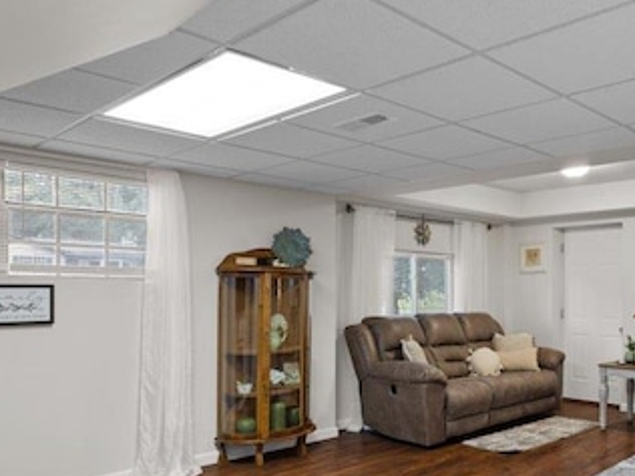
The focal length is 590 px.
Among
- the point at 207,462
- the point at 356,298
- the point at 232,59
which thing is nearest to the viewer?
the point at 232,59

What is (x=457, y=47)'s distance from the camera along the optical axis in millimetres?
2191

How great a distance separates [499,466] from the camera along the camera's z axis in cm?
420

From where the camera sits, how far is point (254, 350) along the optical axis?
4850 mm

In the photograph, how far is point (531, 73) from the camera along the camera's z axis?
2.39 meters

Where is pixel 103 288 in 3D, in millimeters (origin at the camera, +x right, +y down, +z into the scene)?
(-1438, 374, 4399)

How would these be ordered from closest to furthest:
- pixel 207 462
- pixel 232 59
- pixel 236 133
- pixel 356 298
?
pixel 232 59 < pixel 236 133 < pixel 207 462 < pixel 356 298

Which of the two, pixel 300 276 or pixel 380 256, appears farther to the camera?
pixel 380 256

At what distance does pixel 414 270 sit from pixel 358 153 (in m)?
3.07

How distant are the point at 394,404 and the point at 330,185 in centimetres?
203

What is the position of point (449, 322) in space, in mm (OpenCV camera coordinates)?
(1446, 924, 6197)

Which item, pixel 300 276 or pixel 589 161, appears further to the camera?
pixel 300 276

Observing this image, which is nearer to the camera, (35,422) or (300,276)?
(35,422)

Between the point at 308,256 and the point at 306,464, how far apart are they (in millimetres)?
1728

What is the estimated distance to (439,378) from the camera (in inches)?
193

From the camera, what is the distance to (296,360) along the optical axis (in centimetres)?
500

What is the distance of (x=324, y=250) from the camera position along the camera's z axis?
18.3 ft

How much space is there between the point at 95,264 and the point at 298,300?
155cm

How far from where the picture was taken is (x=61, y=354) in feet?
13.7

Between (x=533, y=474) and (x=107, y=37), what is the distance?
3827 mm

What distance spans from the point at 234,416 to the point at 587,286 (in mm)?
4565

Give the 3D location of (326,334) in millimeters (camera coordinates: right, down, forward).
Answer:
(108, 920, 5538)

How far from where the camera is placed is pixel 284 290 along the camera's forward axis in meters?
5.01
